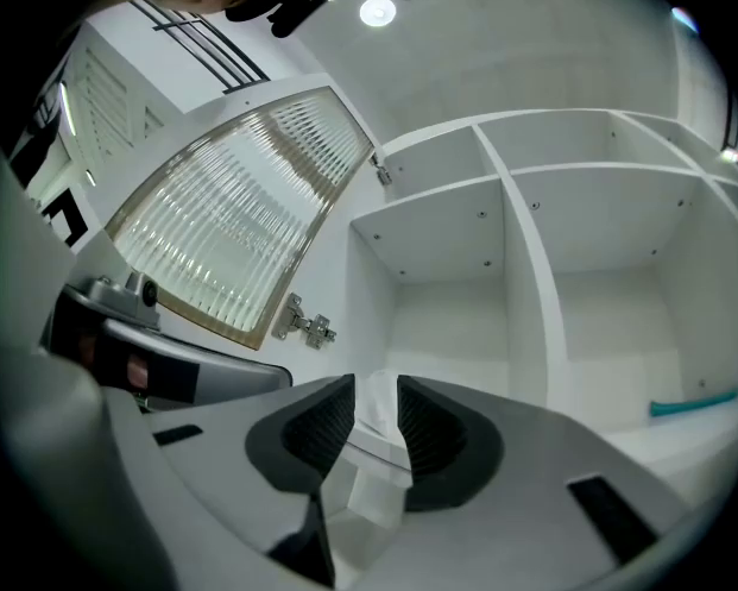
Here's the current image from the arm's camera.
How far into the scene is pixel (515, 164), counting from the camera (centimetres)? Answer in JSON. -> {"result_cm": 35}
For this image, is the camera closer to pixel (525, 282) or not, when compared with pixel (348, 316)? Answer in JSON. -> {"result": true}
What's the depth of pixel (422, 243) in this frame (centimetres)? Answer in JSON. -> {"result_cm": 34}
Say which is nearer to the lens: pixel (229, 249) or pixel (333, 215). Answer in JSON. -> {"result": "pixel (229, 249)"}
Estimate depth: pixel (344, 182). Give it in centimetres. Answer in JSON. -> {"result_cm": 33}
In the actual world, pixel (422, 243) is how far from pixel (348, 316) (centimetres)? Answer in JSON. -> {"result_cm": 21}
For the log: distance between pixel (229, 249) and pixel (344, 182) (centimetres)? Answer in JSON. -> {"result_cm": 26}
